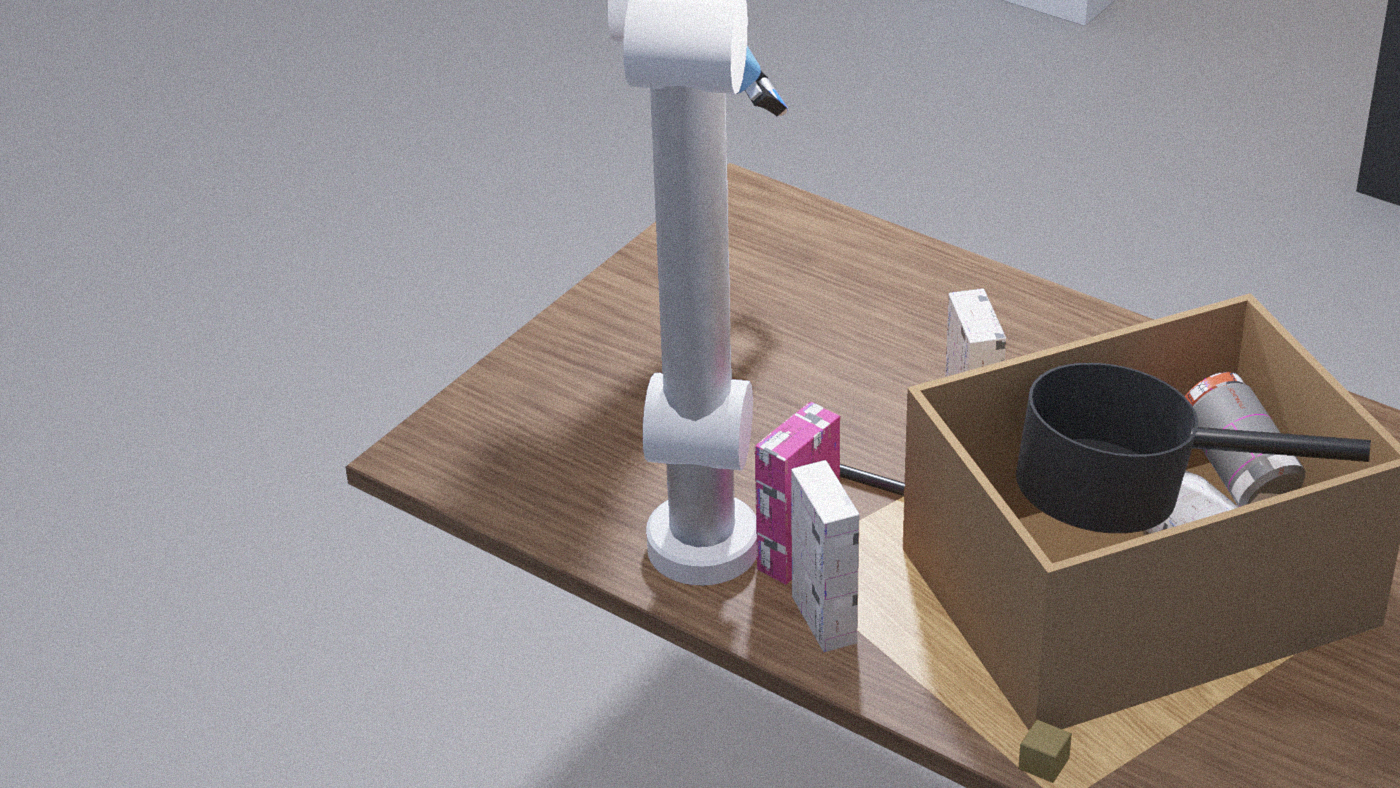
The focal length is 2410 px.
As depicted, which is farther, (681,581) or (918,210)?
(918,210)

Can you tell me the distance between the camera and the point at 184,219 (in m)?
4.586

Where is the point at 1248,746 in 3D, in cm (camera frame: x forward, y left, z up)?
(234.3, -53.2, -34.2)

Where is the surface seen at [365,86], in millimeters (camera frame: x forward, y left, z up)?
(4949, 686, 630)

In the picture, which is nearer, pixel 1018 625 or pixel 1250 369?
pixel 1018 625

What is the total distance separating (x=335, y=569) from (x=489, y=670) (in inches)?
13.66

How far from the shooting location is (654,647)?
11.959ft

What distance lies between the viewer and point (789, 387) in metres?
2.803

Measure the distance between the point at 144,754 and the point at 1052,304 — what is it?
1.503 meters

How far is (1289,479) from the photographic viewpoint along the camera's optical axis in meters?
2.402

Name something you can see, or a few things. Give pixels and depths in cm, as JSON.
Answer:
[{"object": "jar", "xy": [1247, 414], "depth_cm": 242.7}, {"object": "cube", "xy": [1044, 751], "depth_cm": 229.5}]

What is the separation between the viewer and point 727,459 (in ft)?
8.020

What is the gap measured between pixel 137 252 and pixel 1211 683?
8.759 feet

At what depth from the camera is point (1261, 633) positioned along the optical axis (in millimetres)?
2398

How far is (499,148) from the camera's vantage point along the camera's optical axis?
475.0cm

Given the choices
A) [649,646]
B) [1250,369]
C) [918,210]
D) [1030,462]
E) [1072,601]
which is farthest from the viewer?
[918,210]

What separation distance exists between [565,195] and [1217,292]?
1235mm

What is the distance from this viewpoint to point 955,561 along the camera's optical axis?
2.439m
